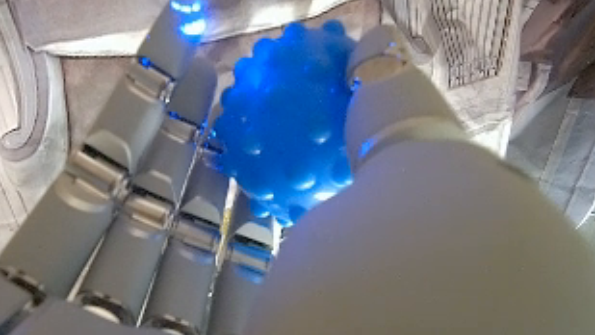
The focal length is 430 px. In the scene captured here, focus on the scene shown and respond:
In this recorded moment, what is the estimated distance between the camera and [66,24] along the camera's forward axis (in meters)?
0.460

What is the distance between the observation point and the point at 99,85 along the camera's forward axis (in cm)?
51.4

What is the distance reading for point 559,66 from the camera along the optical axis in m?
1.078

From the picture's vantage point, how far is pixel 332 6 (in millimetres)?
689

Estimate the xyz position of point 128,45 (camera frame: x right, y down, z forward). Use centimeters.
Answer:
(-20.9, -13.8, 51.6)

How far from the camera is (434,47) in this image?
32.02 inches

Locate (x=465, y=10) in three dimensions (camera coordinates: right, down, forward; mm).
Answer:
(266, -235, 835)

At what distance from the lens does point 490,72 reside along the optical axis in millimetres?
887

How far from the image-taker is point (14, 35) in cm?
43.0

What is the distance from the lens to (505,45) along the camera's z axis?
89.2cm

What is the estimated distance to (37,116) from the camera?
1.580ft

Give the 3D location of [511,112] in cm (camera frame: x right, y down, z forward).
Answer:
(39.8, -8.9, 96.2)
